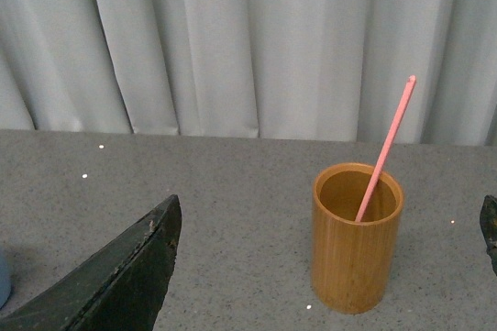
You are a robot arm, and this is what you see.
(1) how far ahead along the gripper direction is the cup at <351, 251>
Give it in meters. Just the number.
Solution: 0.141
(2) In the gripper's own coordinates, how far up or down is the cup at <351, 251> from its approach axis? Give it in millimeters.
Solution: 184 down
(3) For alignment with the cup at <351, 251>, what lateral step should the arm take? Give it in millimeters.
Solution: 41 to the right
